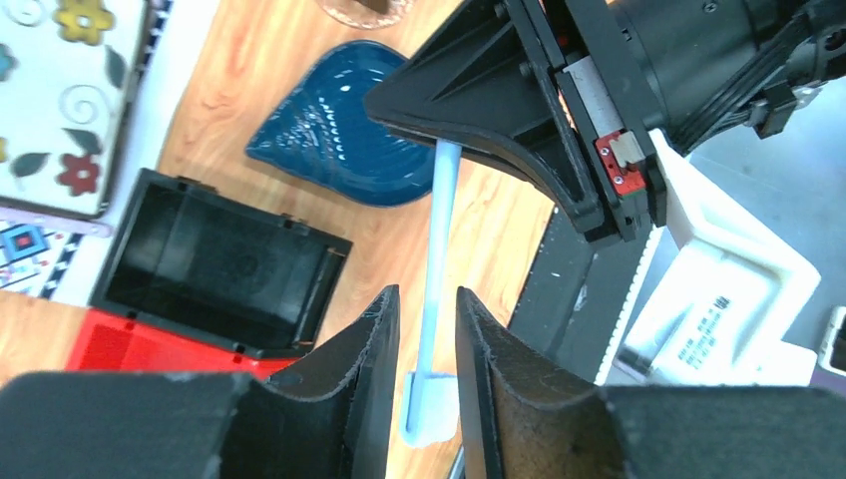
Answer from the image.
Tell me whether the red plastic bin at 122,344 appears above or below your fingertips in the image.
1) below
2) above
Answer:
1) below
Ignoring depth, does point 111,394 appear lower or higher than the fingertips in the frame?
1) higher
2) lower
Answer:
2) lower
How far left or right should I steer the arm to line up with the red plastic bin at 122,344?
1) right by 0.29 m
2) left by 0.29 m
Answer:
2) left by 0.29 m
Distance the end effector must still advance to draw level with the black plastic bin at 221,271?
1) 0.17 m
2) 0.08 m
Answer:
1) 0.17 m
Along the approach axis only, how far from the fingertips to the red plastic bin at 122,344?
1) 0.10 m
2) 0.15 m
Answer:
1) 0.10 m
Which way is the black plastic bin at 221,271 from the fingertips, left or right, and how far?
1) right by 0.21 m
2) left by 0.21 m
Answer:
2) left by 0.21 m
